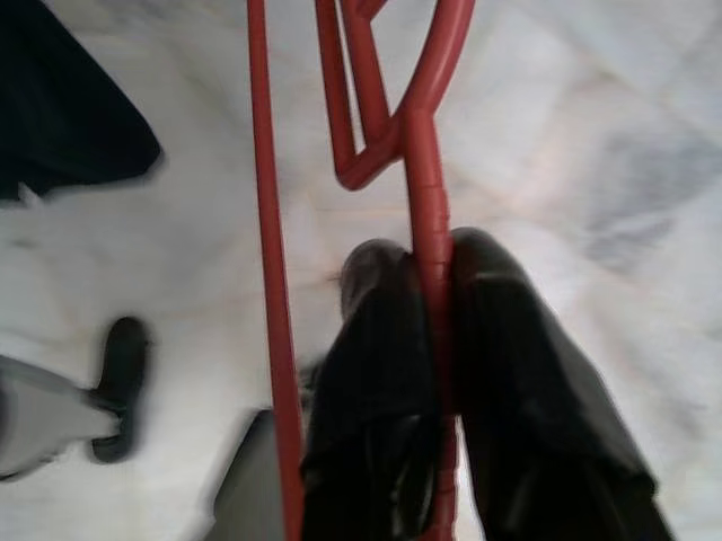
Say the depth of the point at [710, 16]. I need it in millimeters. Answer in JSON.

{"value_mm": 745}

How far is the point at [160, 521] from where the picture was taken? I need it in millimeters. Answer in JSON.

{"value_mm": 574}

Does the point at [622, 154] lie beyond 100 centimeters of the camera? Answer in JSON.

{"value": false}

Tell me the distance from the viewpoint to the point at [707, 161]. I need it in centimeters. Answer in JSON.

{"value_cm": 72.2}

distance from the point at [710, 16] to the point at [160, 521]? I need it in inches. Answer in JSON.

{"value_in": 44.2}

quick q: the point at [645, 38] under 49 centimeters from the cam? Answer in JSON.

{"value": false}

